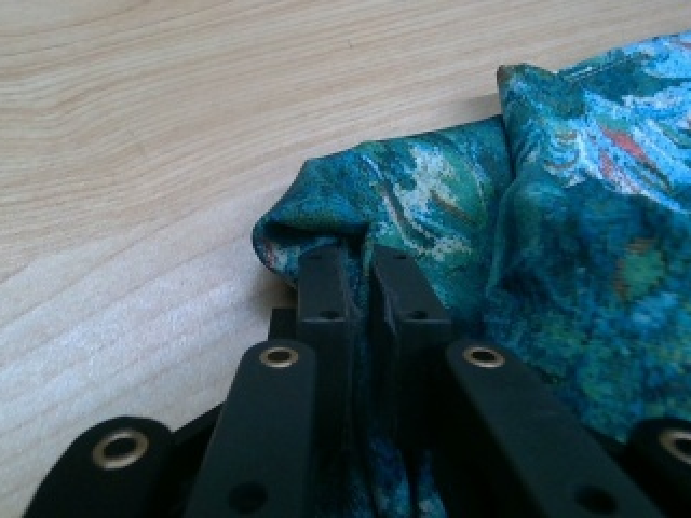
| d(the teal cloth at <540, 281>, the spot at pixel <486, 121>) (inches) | 2.4 |
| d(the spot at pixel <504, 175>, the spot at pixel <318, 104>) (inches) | 2.5 |
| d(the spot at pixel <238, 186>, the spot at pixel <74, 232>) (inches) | 1.7 |
